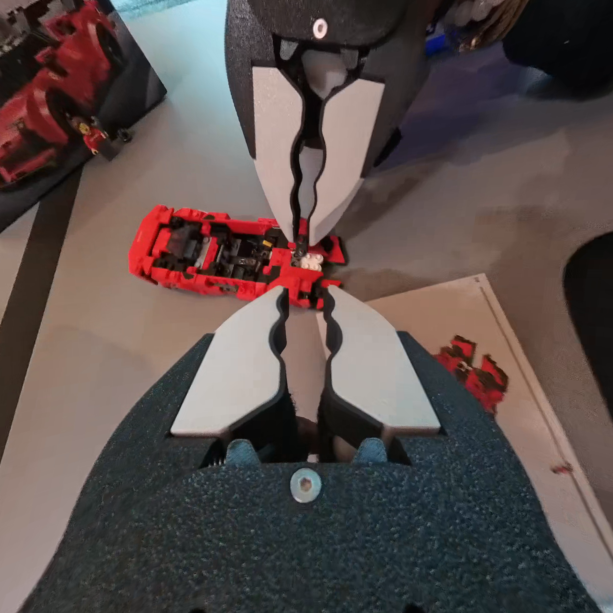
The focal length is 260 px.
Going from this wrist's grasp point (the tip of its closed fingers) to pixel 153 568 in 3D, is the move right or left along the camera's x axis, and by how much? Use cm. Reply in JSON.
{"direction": "left", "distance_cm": 2.4}

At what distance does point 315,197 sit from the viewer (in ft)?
0.505

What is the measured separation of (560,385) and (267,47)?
0.812ft

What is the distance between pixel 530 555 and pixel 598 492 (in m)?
0.168

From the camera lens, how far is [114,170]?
0.291 metres

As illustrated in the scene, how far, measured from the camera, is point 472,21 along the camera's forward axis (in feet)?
0.511

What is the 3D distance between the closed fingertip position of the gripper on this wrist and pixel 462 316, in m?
0.118

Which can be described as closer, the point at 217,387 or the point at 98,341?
the point at 217,387

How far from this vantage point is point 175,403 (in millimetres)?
70

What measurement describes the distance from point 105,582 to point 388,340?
0.084 metres

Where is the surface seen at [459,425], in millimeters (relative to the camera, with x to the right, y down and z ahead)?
(38, 29, 64)

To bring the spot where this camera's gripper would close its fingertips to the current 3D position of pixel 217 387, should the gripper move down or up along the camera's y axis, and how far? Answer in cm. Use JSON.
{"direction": "down", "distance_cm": 3.2}

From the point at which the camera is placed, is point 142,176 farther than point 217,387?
Yes

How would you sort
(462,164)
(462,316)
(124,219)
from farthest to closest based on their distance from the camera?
(124,219) > (462,164) > (462,316)

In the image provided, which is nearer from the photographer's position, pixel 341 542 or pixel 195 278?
pixel 341 542

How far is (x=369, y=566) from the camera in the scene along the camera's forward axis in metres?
0.040

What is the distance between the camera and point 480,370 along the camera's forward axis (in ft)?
0.556

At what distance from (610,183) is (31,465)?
49.3cm

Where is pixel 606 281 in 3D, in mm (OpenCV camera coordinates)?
(184, -15, 158)

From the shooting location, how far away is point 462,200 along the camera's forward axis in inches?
8.22

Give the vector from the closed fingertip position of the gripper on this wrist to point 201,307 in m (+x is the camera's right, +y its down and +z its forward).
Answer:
(-0.089, 0.010, 0.075)

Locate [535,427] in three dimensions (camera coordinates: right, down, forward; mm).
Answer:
(138, 73, 155)

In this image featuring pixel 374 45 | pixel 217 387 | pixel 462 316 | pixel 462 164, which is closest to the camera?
pixel 217 387

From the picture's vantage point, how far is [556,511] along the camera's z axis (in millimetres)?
141

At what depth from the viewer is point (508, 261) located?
188 millimetres

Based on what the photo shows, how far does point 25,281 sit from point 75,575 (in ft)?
1.110
